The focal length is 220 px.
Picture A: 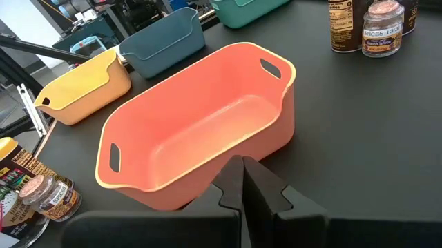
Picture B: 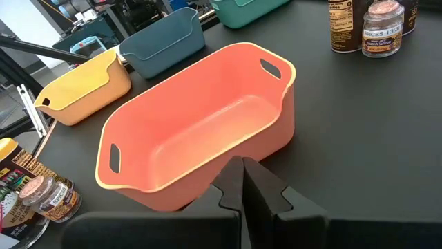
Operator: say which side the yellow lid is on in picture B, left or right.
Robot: left
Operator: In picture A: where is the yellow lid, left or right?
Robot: left
